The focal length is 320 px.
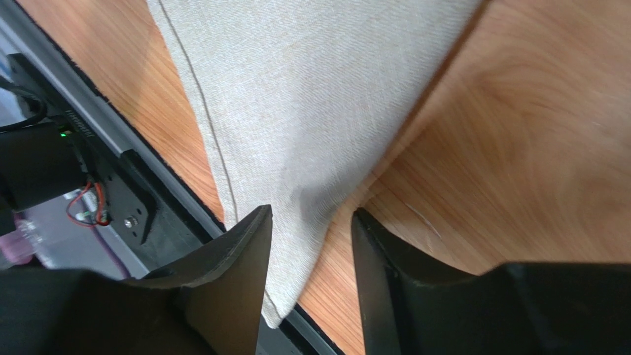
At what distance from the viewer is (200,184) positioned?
0.218 metres

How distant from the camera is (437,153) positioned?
0.119m

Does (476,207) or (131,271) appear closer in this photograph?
(476,207)

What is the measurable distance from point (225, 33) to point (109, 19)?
103mm

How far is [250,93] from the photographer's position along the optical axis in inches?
6.22

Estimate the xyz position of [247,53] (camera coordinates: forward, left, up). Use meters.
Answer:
(0.148, 0.030, 0.058)

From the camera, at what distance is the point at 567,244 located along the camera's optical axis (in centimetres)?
10.7

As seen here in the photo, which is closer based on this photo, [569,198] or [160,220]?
[569,198]

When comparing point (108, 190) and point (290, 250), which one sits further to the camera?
point (108, 190)

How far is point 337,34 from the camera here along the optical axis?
0.392 ft

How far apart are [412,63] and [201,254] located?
9.2 cm

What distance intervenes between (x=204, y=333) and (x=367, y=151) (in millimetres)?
92

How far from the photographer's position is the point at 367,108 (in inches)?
4.91

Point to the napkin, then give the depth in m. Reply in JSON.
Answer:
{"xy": [318, 96], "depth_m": 0.136}

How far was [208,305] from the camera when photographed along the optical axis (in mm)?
64

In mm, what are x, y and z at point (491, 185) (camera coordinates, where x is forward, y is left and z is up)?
(113, -64, -3)

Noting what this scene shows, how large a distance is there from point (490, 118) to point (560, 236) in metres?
0.048

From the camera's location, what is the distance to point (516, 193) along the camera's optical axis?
0.109 m
